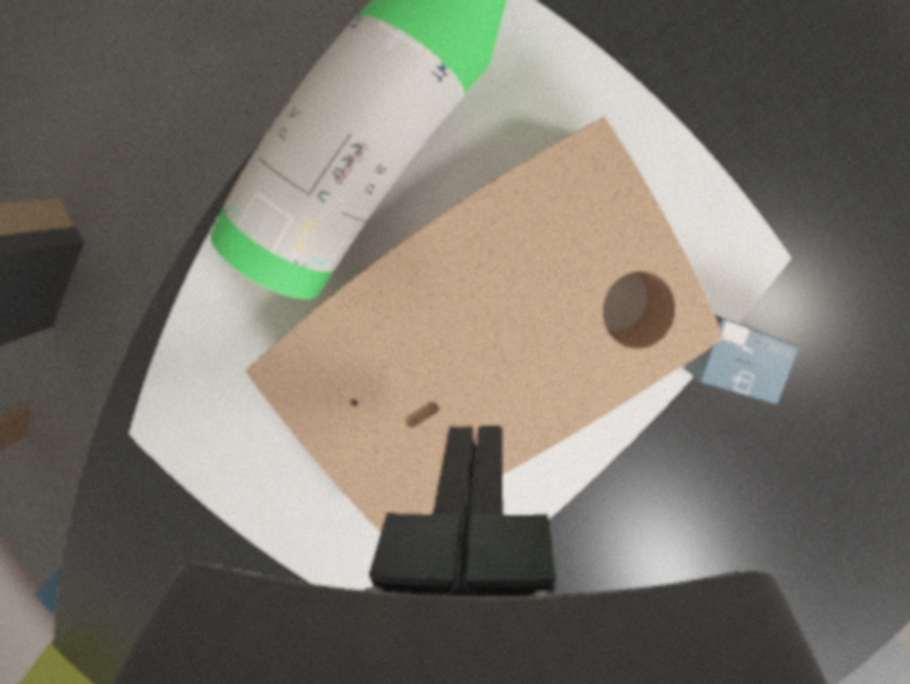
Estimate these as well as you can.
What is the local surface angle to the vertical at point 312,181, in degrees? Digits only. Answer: 68
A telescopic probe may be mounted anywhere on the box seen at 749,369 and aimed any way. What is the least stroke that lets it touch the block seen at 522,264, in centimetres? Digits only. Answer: 0.4
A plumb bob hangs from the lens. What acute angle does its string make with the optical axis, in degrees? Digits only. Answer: 15
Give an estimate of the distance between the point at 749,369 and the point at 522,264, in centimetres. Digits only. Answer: 14.0
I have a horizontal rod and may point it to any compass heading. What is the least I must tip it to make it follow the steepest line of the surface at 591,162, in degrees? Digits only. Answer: 0
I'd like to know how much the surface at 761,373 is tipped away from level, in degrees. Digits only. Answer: 0
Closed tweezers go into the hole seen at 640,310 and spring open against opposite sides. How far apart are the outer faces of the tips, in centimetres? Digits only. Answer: 3.6
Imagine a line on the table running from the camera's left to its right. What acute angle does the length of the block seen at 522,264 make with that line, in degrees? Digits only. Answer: 35
